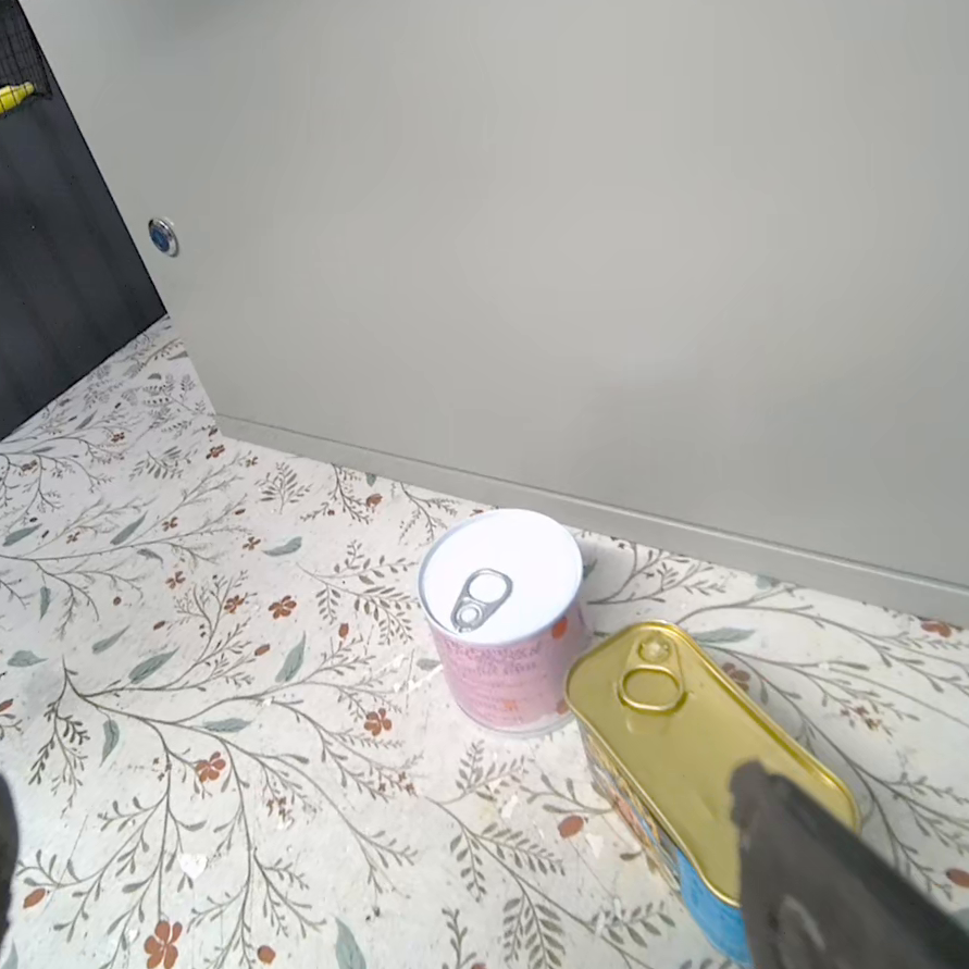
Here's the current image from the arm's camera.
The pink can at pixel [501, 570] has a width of sixty-three millimetres.
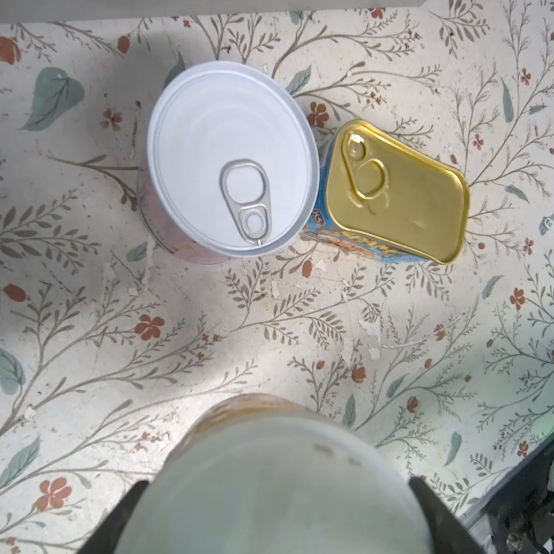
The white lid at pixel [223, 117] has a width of seventy-four millimetres.
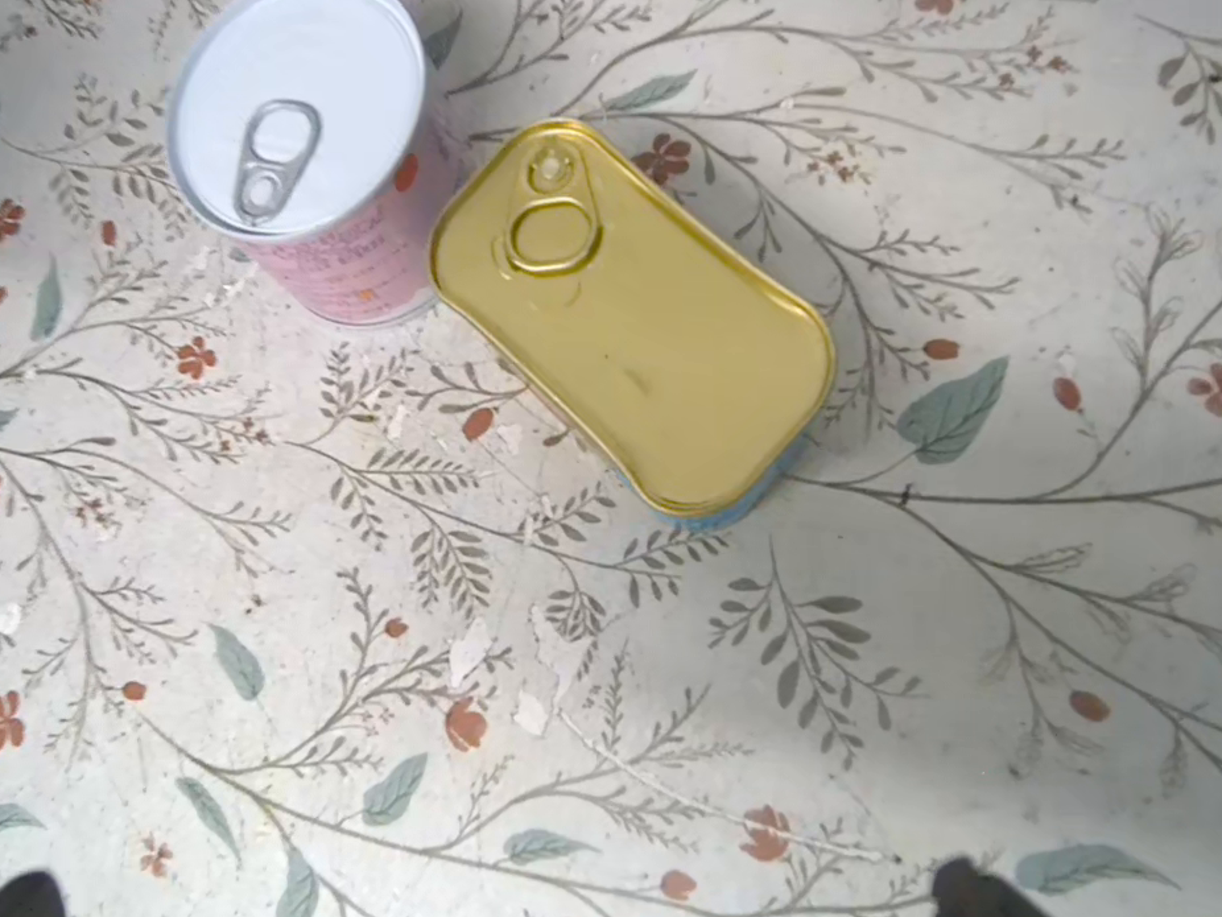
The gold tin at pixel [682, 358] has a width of fifty-three millimetres.
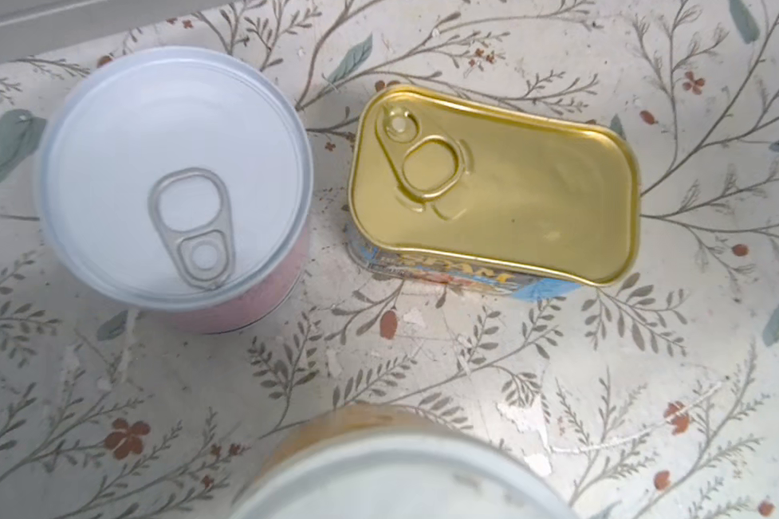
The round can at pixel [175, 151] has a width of seventy-eight millimetres.
